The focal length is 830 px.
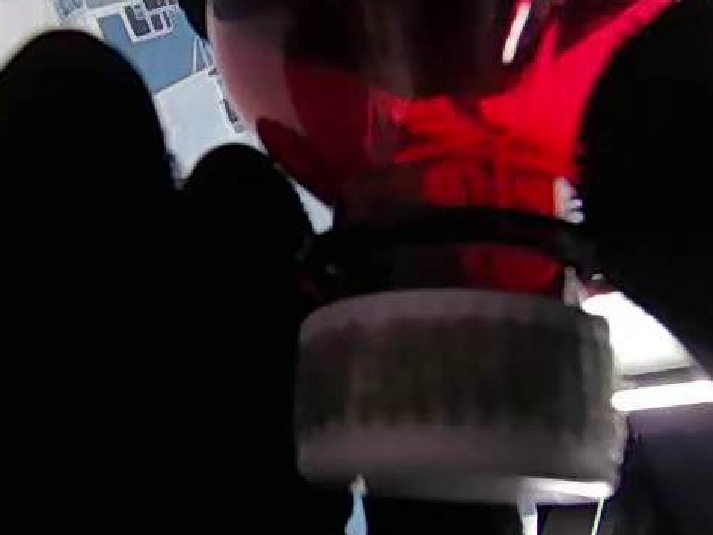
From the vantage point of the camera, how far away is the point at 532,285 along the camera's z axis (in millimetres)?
99

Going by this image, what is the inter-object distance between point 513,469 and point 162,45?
854 mm

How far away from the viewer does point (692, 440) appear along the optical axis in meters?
3.015

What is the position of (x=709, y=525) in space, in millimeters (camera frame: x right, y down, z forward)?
(1183, 888, 3035)

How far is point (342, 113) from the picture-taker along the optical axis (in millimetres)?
107

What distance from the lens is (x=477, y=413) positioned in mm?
91

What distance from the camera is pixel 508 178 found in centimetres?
10.3

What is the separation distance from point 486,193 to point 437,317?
1.7 cm

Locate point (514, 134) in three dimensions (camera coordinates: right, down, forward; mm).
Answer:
(18, -16, 104)

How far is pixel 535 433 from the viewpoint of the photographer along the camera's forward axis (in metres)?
0.092

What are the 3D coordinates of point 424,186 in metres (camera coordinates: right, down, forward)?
(0.008, -0.010, 0.103)

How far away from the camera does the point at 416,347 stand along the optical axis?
0.094m

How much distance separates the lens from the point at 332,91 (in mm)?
107

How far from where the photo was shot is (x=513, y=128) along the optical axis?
10.4 centimetres
